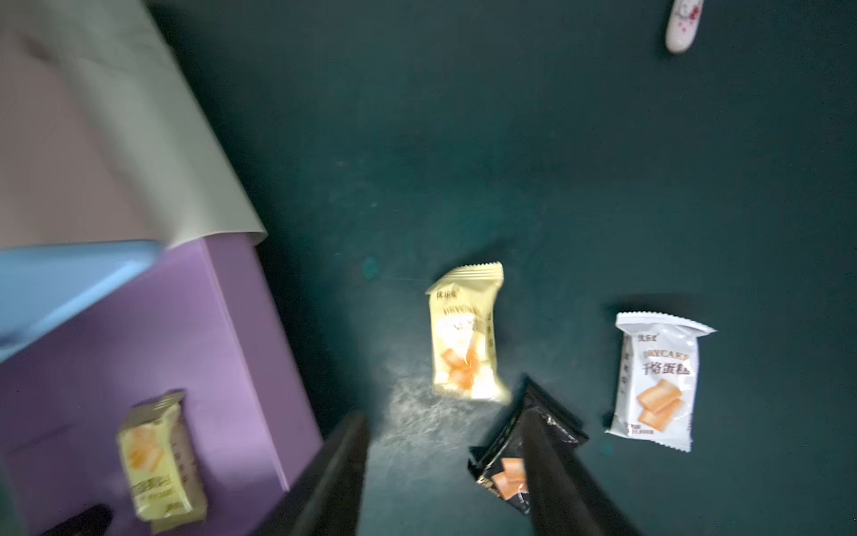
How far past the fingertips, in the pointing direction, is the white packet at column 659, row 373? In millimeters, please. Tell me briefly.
Roughly 91 millimeters ahead of the tips.
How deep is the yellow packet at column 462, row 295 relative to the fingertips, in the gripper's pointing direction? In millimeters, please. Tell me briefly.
Something like 100 millimeters.
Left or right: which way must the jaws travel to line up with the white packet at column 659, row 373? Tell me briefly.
Right for the white packet at column 659, row 373.
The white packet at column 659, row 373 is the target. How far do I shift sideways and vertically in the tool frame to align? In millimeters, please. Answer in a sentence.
Move 150 millimeters to the right and 64 millimeters down.
